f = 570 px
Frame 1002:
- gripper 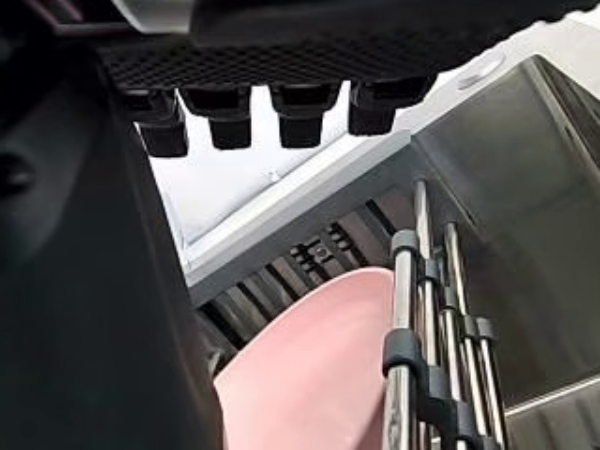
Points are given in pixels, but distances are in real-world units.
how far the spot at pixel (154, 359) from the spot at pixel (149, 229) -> Around 15 millimetres
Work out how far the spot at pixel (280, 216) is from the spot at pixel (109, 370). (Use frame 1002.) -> Around 338 millimetres
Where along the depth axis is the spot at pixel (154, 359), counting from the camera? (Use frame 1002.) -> Around 64 millimetres
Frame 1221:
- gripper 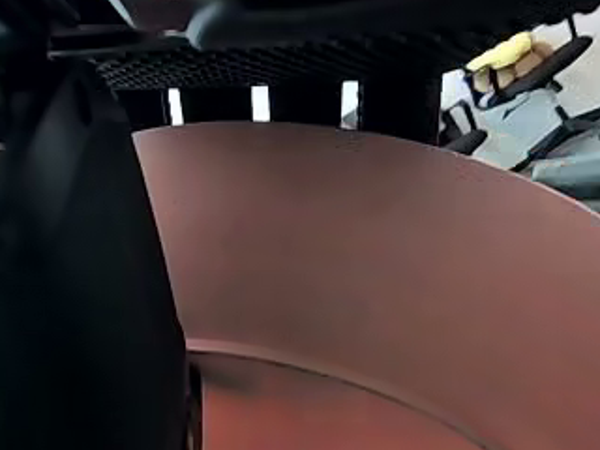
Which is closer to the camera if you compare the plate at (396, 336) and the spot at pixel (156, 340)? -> The spot at pixel (156, 340)
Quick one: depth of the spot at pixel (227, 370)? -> Around 170 millimetres
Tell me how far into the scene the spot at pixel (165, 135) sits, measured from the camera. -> Around 99 millimetres
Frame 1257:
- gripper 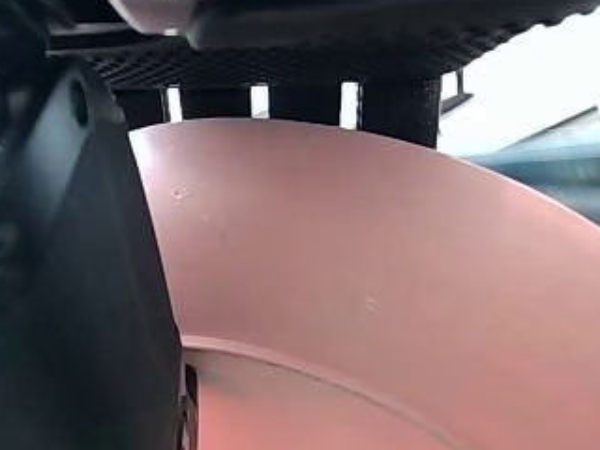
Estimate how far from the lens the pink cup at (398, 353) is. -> Around 89 millimetres
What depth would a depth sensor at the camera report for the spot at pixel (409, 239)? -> Around 94 millimetres
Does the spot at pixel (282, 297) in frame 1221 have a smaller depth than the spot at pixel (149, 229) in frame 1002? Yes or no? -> No
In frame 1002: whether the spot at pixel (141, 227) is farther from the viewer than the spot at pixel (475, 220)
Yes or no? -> No
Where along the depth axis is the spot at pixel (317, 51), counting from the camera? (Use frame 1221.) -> Around 80 millimetres
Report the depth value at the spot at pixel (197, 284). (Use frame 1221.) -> Around 89 millimetres
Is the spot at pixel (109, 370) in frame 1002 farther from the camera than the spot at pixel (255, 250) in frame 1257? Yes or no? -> No
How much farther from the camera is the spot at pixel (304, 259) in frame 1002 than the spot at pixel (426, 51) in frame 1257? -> 308 millimetres
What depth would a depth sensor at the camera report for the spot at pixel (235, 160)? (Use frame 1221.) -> Around 96 millimetres
